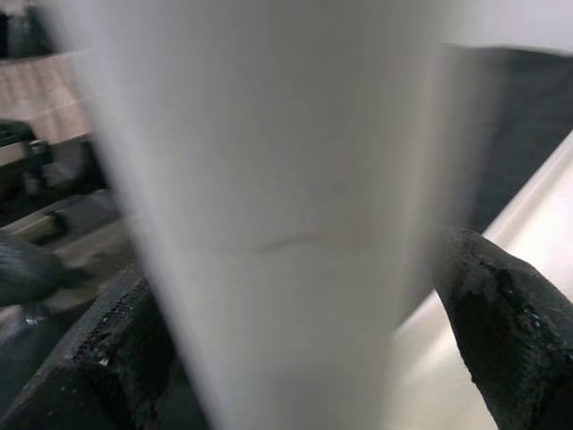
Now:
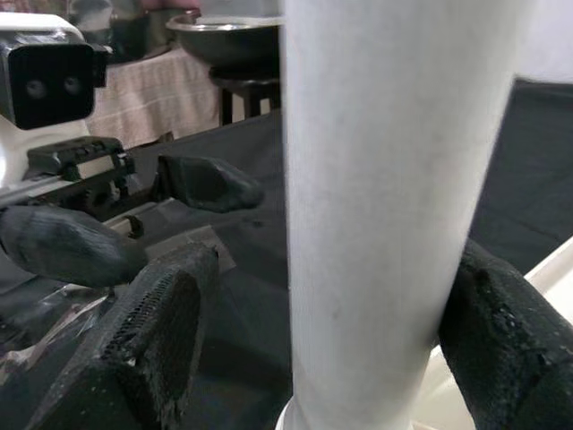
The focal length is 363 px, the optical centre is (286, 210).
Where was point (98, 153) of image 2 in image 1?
[3, 141]
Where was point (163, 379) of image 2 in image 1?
on the gripper
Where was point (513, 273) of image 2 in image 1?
on the gripper
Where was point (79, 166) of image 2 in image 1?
out of view
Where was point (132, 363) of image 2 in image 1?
on the gripper
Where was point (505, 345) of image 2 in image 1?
on the gripper
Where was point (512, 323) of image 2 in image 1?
on the gripper
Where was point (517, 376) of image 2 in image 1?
on the gripper
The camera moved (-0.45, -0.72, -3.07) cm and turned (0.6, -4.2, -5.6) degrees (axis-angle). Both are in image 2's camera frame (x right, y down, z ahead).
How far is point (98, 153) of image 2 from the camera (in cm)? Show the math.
Same point in image 1: (3, 141)
Lens distortion: small
Without the rotation = (3, 141) rotated by (-0.6, 4.2, 5.6) degrees = (51, 124)
Disparity in x = 51 - 98 = -47 px
Pixels from centre = 51 - 286 = -235 px
Depth = (focal length * move right - pixels from centre * move ahead) / disparity = (363 * (-0.45) - (-235) * (-3.07)) / (-47) = (-163.35 - 721.45) / (-47) = -884.8 / (-47) = 18.8 cm
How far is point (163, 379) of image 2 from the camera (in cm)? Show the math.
Same point in image 1: it moves with the camera, so can't triangulate
Estimated depth ~ 6.5 cm
